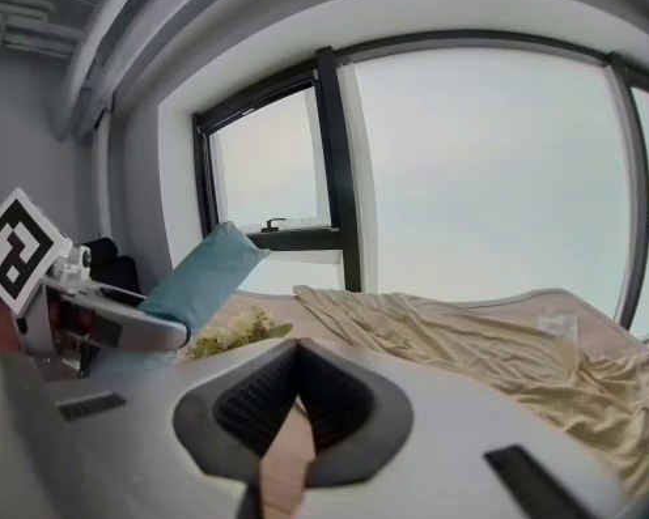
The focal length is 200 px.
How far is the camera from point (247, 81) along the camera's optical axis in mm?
772

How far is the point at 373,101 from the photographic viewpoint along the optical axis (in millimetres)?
739

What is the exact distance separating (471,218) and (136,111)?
83.01 inches

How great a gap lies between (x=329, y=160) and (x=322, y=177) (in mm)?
116

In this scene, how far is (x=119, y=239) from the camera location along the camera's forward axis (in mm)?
1127

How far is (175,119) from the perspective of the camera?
2.685ft

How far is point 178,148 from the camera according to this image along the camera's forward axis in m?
0.87

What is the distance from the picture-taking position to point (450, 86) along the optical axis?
615 mm

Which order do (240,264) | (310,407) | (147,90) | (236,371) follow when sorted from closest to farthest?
(236,371)
(310,407)
(240,264)
(147,90)

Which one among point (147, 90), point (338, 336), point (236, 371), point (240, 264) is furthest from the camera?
point (147, 90)

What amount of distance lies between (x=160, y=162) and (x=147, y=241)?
1.706ft

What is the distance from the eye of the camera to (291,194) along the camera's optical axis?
98.4cm

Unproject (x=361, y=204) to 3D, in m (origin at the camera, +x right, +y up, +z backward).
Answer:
(0.167, 0.238, -0.844)

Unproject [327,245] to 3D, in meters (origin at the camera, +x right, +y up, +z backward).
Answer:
(0.016, 0.066, -0.913)

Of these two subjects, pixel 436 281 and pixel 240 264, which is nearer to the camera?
pixel 240 264

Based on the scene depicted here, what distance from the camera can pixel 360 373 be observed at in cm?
7.4

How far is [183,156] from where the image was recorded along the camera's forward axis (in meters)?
0.92

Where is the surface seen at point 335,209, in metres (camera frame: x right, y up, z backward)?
(0.051, 0.215, -0.843)

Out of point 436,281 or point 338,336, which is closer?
point 338,336

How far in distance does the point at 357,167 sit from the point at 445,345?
732 mm

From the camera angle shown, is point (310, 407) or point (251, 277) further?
point (251, 277)

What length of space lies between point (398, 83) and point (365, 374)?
3.538 feet

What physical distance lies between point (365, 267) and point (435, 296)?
354 millimetres
